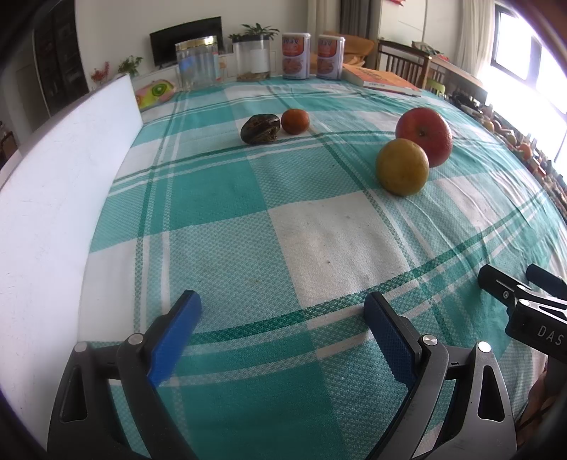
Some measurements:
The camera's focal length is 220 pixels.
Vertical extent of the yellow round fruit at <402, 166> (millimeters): 40
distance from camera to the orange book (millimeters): 389
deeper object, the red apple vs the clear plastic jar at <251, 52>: clear plastic jar
